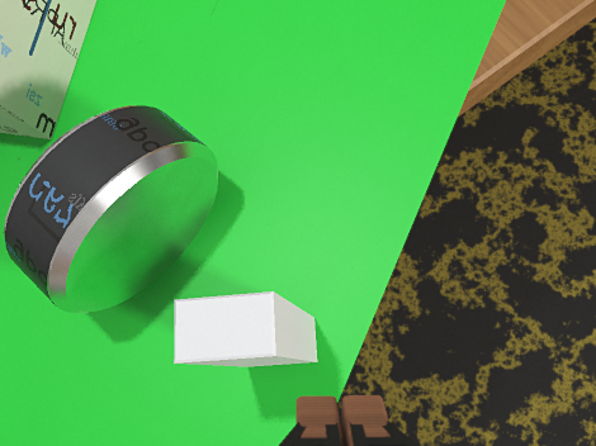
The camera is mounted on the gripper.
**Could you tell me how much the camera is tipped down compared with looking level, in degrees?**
73

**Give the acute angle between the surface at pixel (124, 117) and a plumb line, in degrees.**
46

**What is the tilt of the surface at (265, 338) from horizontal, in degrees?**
2

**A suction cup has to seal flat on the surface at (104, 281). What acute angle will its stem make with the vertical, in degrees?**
90

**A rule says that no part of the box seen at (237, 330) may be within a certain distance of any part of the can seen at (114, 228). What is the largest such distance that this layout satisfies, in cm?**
4.3

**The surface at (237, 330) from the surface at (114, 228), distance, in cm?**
6.9

